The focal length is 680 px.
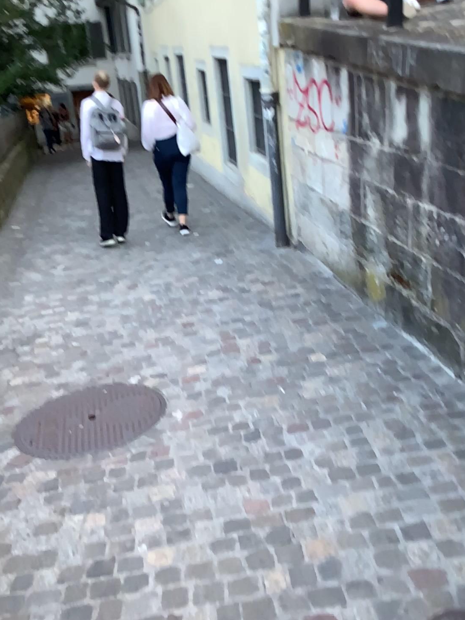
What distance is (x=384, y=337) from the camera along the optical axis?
379 centimetres

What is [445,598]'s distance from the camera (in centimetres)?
194

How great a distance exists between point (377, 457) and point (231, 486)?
0.58 metres

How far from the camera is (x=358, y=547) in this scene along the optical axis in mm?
2185

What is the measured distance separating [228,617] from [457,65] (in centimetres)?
215

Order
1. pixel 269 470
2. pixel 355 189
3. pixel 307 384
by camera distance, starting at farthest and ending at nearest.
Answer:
pixel 355 189 > pixel 307 384 > pixel 269 470

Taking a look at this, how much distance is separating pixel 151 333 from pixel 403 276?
5.39 ft

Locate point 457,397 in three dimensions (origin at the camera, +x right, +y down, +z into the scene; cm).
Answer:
(101, 39, 303)

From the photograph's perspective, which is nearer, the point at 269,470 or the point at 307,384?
the point at 269,470

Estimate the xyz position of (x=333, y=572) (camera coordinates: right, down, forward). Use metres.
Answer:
(0.31, 0.80, 2.09)

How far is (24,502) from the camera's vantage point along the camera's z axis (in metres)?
2.70

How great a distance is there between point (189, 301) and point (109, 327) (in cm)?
61

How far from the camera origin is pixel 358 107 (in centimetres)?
391

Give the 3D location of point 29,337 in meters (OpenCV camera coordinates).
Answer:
(-1.37, 0.18, 4.63)

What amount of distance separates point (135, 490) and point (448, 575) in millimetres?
1217

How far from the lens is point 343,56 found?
3.91 metres

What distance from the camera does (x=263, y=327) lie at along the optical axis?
419 centimetres

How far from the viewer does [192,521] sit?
2434 mm

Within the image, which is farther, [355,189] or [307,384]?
[355,189]

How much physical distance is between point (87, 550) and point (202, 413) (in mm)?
1015

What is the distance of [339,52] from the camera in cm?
394

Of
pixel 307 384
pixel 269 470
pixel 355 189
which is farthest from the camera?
pixel 355 189

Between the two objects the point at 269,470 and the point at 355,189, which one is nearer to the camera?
the point at 269,470
